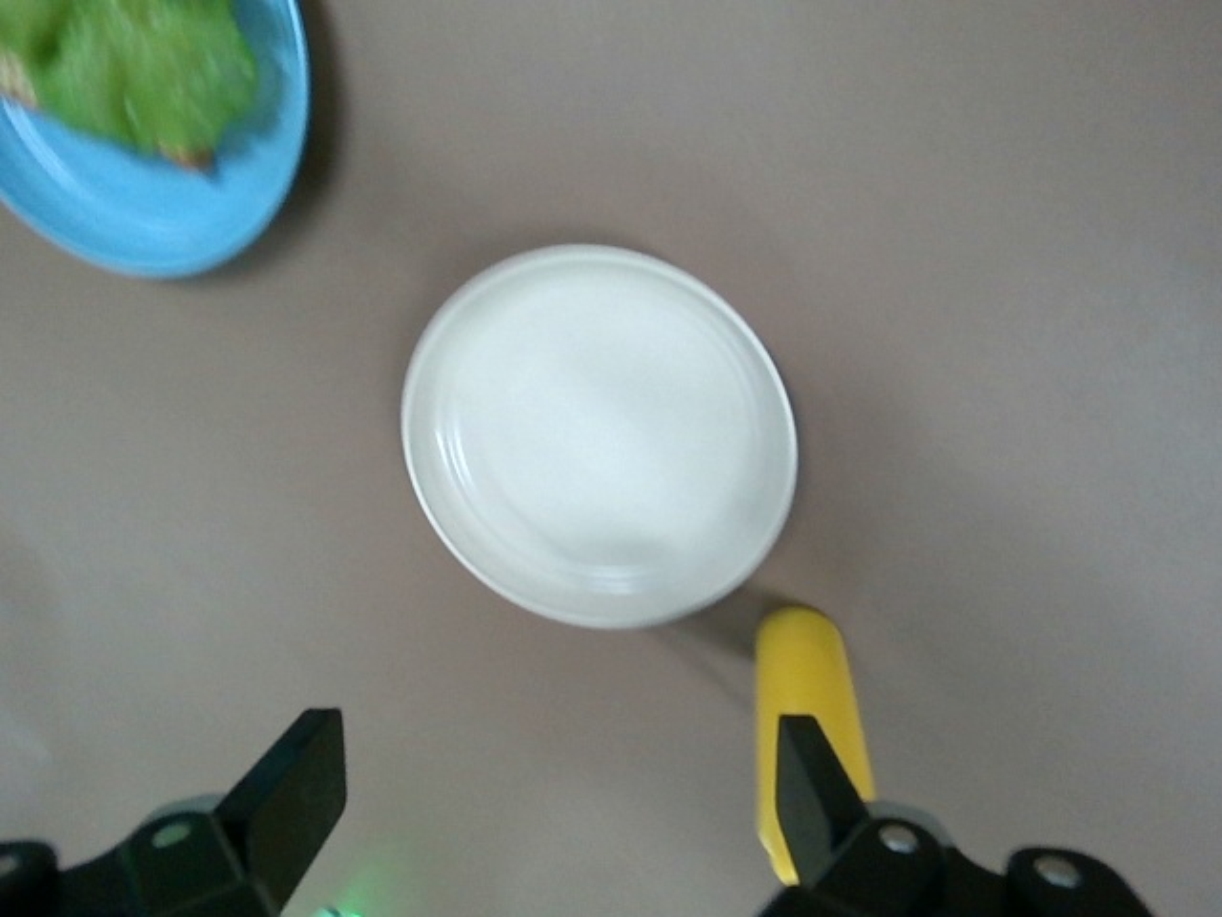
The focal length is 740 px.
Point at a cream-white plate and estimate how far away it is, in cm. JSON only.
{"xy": [600, 444], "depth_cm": 38.9}
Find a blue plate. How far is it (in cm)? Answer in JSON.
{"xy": [138, 214], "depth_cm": 38.0}
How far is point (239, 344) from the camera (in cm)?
40.5
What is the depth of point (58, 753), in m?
0.558
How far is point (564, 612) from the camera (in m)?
0.416
